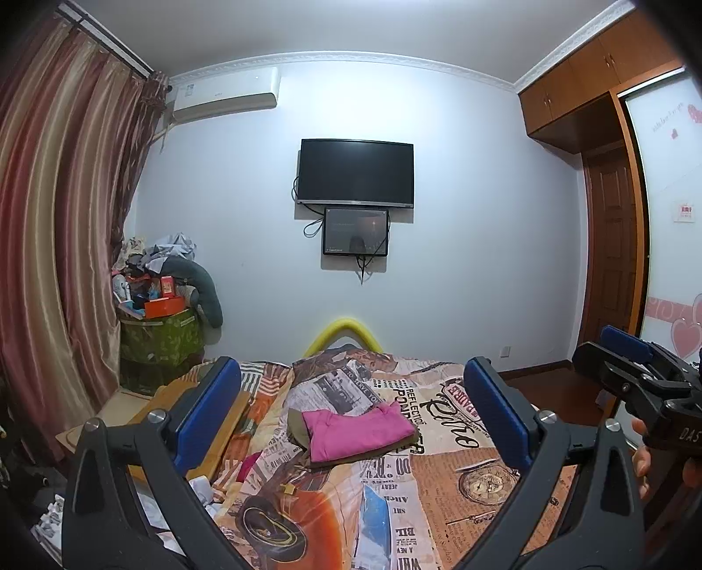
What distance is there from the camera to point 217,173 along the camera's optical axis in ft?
5.31

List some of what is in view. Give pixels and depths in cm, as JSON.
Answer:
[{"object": "dark television", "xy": [356, 172], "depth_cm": 159.9}, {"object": "pink pants", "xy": [358, 432], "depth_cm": 56.5}, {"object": "newspaper-print cover", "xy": [439, 482], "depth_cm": 41.6}, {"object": "olive garment", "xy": [295, 432], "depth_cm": 59.5}]

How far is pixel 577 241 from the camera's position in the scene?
1.83 m

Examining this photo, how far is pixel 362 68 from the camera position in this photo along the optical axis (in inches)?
61.84

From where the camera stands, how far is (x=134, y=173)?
1.44m

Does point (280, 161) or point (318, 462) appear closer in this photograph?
point (318, 462)

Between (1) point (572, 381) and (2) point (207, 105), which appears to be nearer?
(2) point (207, 105)

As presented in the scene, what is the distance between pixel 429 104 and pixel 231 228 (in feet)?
5.57

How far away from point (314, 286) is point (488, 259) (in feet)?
4.11

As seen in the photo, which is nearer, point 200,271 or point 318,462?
point 318,462

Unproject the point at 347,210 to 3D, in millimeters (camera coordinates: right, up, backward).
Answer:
(-29, 448, -1620)

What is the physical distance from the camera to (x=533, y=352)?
6.297ft

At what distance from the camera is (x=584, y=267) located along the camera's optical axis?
181.1cm

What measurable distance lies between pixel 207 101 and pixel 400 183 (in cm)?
154.1

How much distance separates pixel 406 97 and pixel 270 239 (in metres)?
1.43

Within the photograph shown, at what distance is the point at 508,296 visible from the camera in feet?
6.00

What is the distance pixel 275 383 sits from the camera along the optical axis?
105.2 centimetres

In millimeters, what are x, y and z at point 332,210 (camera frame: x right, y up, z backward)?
(-121, 451, -1616)
